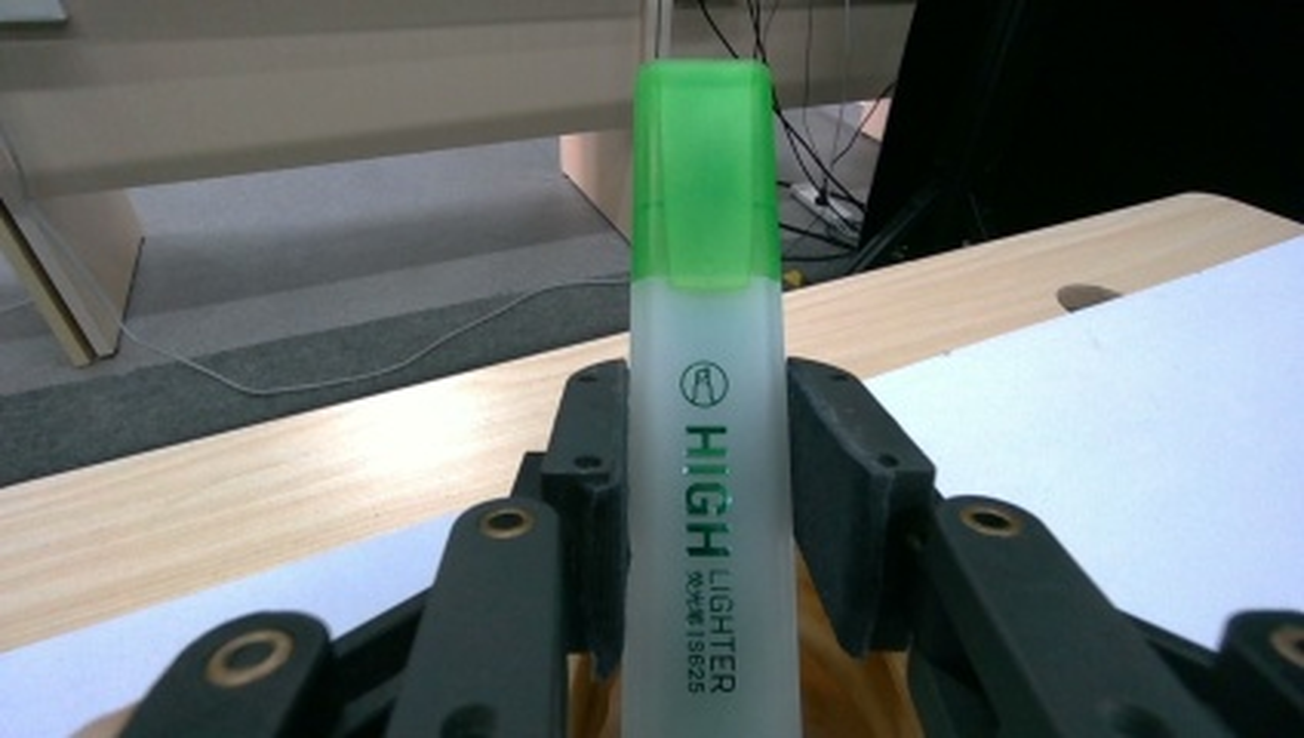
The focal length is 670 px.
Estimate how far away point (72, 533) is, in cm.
24.0
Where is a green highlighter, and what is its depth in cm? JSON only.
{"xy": [708, 665], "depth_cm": 8.1}
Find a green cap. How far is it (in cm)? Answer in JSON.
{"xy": [702, 124], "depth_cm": 10.3}
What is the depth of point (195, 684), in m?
0.052
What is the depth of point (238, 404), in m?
1.310
